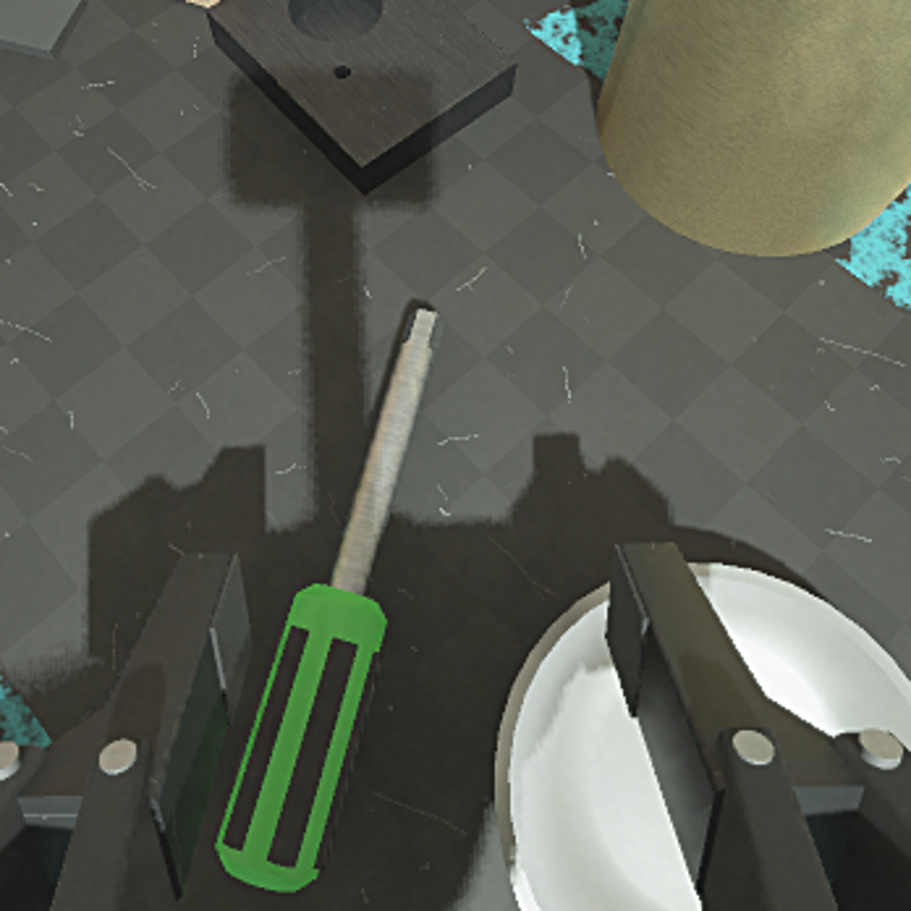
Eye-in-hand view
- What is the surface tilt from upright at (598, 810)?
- 89°
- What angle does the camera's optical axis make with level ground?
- 72°
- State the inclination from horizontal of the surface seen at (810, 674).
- 37°
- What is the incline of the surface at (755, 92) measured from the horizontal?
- 90°
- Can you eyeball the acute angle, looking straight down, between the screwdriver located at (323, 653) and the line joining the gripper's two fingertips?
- 73°
